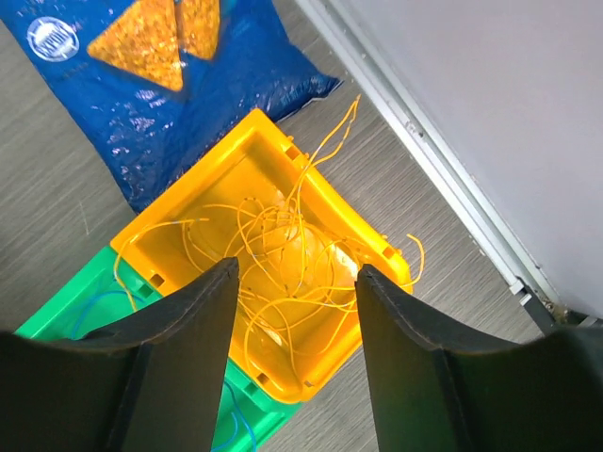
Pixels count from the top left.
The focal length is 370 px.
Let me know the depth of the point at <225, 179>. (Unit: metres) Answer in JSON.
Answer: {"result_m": 0.291}
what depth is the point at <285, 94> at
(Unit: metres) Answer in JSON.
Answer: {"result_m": 0.259}
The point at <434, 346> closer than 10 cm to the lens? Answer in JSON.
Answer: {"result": true}
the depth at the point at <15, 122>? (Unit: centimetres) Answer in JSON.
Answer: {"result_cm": 27.3}
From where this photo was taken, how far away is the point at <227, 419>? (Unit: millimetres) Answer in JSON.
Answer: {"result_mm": 282}
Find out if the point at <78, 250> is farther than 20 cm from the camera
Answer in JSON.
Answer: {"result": true}
